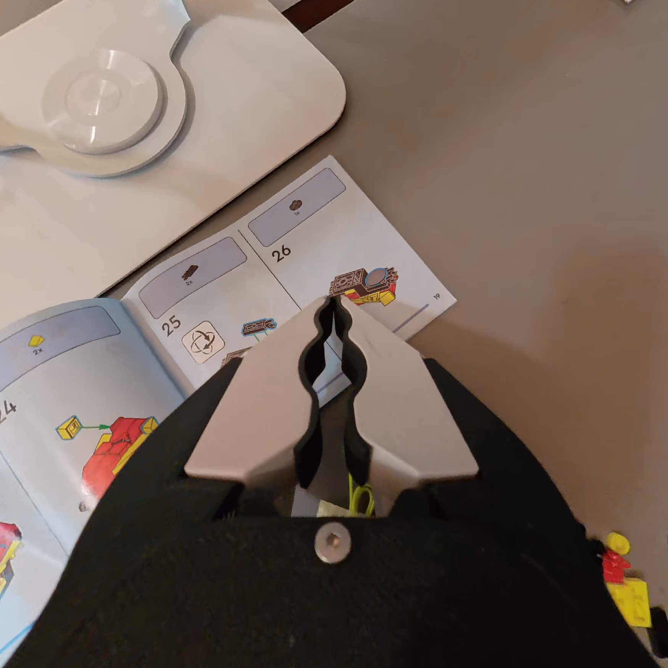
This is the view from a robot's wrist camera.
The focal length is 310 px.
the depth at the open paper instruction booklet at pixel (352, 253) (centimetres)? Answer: 15.8 centimetres
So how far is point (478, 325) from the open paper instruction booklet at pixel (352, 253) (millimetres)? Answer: 73 millimetres
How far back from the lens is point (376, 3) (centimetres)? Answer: 18.6 centimetres
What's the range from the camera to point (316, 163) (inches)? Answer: 6.6 inches
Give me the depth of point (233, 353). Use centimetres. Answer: 14.7 centimetres
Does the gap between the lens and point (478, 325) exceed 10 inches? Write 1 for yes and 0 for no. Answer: 0
